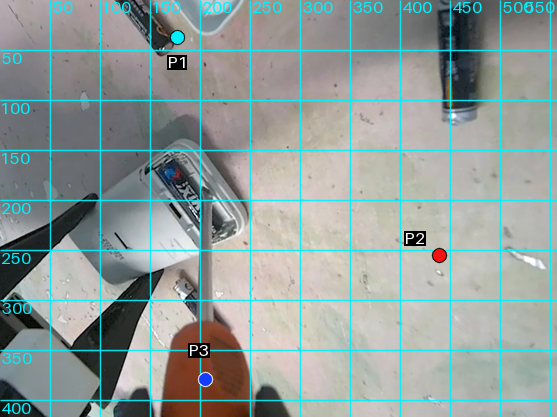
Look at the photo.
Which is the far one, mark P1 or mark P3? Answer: Of mark P1 and mark P3, the one farther from the camera is mark P1.
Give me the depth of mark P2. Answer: Mark P2 has a depth from the camera of 17.8 cm.
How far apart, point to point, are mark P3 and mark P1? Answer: The real-world distance between mark P3 and mark P1 is approximately 15.4 cm.
